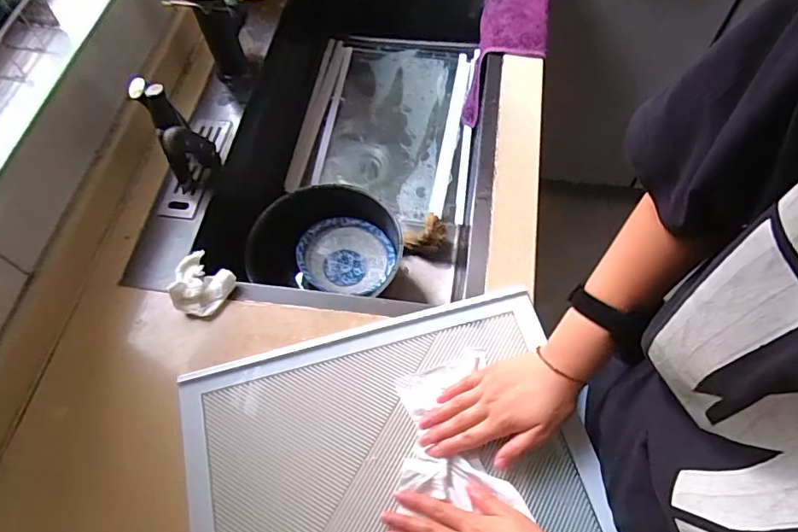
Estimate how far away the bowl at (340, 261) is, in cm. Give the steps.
Edges: (295, 256), (397, 256)
Physical size ≈ 16.5 cm
Size in the image = 397 - 295 = 102 px
Focal length ≈ 490 px
Distance from the camera = focal length · physical size / size in the image = 490 · 16.5 / 102 = 79.3 cm
